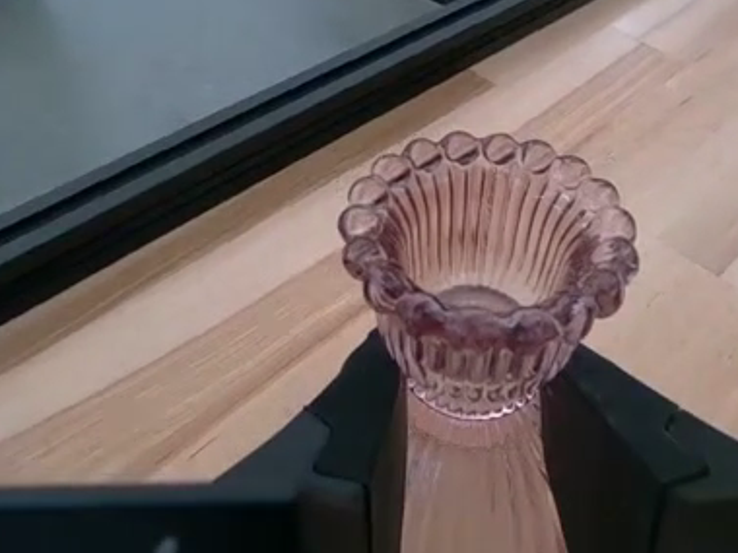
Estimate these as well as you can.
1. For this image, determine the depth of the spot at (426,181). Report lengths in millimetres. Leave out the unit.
89
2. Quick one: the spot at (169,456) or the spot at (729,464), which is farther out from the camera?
spot at (169,456)
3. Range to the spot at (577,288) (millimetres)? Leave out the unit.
76
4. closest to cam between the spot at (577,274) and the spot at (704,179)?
spot at (577,274)
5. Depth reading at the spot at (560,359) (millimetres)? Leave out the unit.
80
